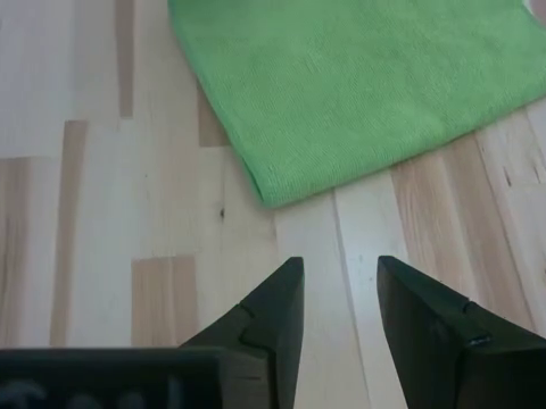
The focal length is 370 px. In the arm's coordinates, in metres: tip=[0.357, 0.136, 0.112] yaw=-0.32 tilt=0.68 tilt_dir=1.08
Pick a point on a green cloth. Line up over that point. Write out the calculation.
Green cloth: at (347, 83)
Spot straight below the gripper: (295, 298)
Offset right in the picture ≈ 0.040 m
Offset up in the picture ≈ 0.164 m
Picture right, in the arm's axes = (cos(yaw), sin(yaw)) = (cos(-0.32), sin(-0.32)) = (0.949, -0.315)
Picture up, in the arm's axes = (-sin(yaw), cos(yaw)) = (0.315, 0.949)
Move = offset right · picture right + offset up · picture up = 0.040 · (0.949, -0.315) + 0.164 · (0.315, 0.949) = (0.090, 0.143) m
Goal = tip + move = (0.357, 0.136) + (0.090, 0.143) = (0.447, 0.279) m
Length of the move = √(0.090² + 0.143²) = 0.169 m
Lined up before the move (within 0.02 m)? 0.169 ≥ 0.02, so no
